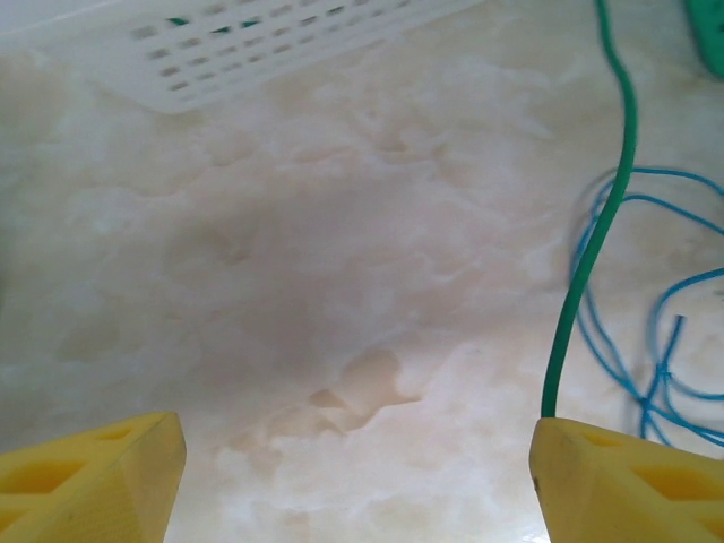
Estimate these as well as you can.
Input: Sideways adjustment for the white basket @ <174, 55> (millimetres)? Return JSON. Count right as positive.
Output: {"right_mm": -61}
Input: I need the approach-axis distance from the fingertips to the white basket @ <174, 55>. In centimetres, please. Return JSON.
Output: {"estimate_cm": 9.3}
